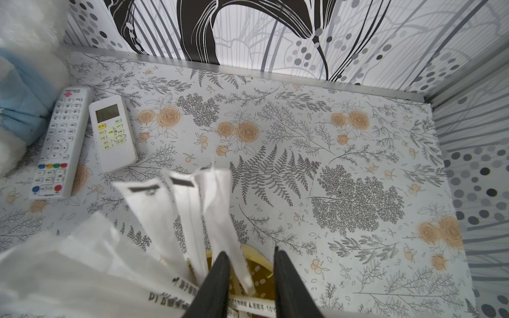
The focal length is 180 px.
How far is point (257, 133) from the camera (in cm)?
32.2
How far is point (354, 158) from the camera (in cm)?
31.5
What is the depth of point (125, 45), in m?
0.381
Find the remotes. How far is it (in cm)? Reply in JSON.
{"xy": [112, 133], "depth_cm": 29.2}
